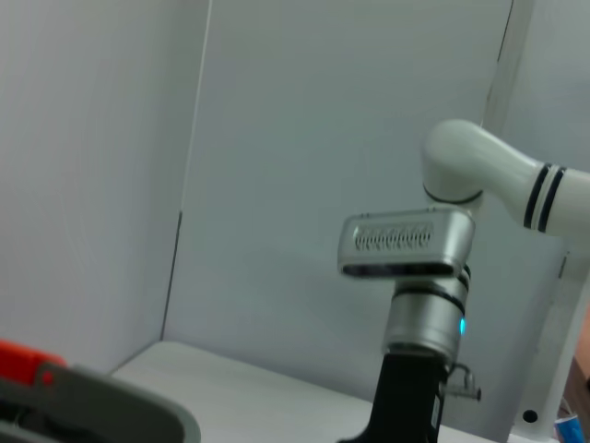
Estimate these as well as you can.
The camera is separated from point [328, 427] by 28.8 inches.
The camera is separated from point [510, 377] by 32.8 inches.
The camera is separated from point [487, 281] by 31.9 inches.
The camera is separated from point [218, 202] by 33.4 inches.
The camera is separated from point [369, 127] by 31.1 inches.
